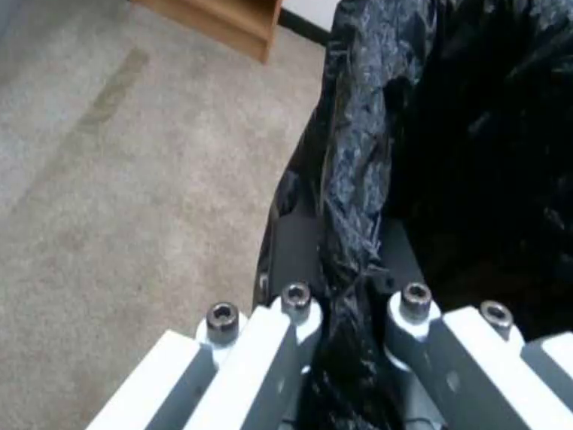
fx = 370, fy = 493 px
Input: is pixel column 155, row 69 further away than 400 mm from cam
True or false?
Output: true
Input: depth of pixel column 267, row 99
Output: 969 mm
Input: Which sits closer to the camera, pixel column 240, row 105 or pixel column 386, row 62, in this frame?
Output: pixel column 386, row 62
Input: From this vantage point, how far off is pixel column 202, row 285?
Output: 546 mm
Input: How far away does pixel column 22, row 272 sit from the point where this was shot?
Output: 458 mm
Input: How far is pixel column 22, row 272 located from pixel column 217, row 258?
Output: 251 mm
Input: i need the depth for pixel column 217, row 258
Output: 586 mm
